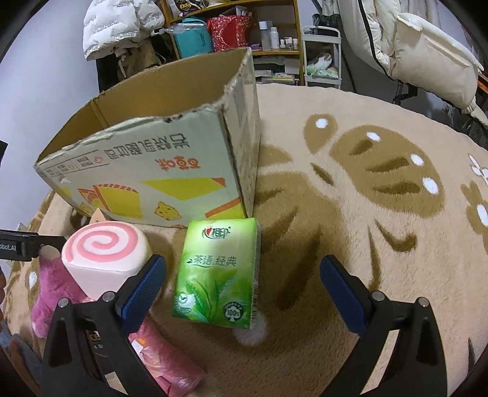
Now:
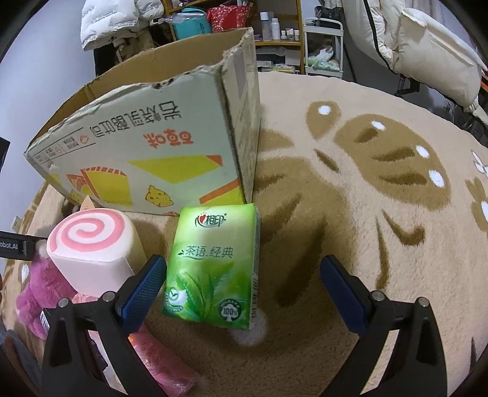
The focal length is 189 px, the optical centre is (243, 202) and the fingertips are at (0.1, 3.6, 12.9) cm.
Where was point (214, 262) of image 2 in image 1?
[220, 270]
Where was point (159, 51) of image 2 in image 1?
[163, 70]
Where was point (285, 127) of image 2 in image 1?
[284, 142]
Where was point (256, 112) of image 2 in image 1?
[256, 131]
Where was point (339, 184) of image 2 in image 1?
[334, 197]
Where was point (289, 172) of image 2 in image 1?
[287, 186]
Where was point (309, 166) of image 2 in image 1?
[306, 181]
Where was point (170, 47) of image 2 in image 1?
[173, 67]
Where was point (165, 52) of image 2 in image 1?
[169, 71]
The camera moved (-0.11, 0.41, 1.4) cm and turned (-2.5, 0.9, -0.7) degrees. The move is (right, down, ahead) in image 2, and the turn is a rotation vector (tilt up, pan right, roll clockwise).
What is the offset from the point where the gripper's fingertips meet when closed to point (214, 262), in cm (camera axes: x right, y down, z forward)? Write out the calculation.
In image 1: (220, 270)
Lens distortion: small
With the camera's turn undone = (220, 270) rotated by (2.5, -0.9, 0.7) degrees = (217, 261)
Parallax in x = 217 - 214 = 3 px, too small to triangulate
Estimated depth ~ 9.7 cm
Right of the camera ~ -1.6 cm
Down from the camera ~ 3.2 cm
Offset = (right, down, depth) - fingertips = (-1.6, 3.2, 9.7) - (0.1, 3.6, 12.9) = (-1.7, -0.4, -3.2) cm
Would closing now pinch that exact spot? maybe
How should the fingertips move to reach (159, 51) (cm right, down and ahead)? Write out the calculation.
In image 1: (163, 70)
Lens distortion: too large to triangulate
Estimated depth ~ 13.9 cm
Right of the camera ~ -9.0 cm
Down from the camera ~ -16.3 cm
Offset = (right, down, depth) - fingertips = (-9.0, -16.3, 13.9) - (0.1, 3.6, 12.9) = (-9.1, -19.9, 1.0) cm
Would closing now pinch that exact spot? no
